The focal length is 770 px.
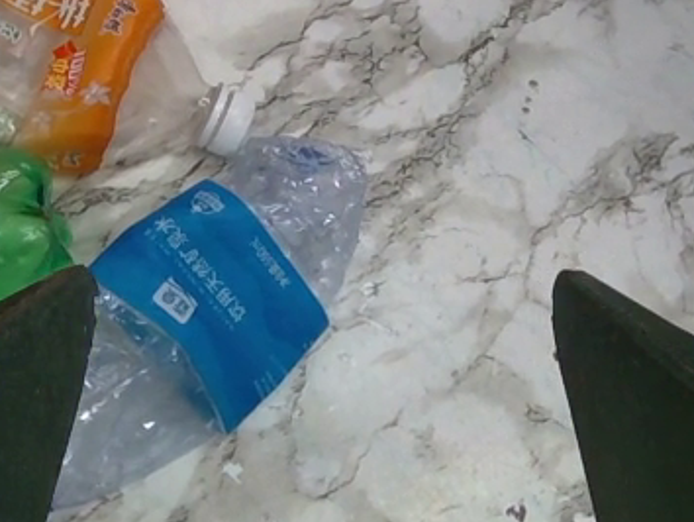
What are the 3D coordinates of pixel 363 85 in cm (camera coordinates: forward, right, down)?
(39.6, 0.9, -9.2)

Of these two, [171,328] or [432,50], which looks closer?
[171,328]

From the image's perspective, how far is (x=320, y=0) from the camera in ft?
1.32

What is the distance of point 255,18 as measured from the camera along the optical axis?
386mm

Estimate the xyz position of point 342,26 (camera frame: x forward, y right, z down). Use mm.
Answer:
(403, -3, -125)

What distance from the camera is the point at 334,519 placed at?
0.33m

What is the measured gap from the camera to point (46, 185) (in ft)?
0.91

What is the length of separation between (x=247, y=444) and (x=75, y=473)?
0.240ft

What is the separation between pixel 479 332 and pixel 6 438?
287 mm

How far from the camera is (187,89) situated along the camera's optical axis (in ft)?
1.17

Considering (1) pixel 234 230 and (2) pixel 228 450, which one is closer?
(1) pixel 234 230

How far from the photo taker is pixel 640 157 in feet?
1.46

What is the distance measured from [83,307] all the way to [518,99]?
1.095 feet

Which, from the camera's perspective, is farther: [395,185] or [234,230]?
[395,185]

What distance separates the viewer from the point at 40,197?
0.27 m

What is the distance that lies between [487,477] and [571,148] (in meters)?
0.19

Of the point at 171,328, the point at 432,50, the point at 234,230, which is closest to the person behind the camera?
the point at 171,328

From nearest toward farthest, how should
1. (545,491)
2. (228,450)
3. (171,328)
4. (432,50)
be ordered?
(171,328), (228,450), (545,491), (432,50)

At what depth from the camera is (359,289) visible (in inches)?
14.35

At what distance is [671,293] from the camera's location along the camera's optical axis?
42.5 centimetres

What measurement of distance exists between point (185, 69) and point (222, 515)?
0.20 m

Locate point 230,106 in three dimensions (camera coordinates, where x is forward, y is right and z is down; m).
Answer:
(0.334, -0.051, -0.068)

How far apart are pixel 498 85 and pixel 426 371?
0.556ft
